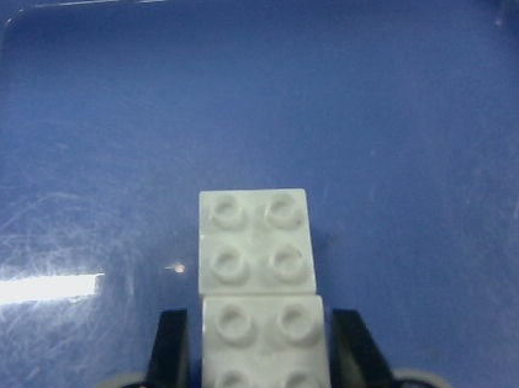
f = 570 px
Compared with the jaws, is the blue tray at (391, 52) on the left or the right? right
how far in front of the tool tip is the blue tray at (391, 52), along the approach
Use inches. 3
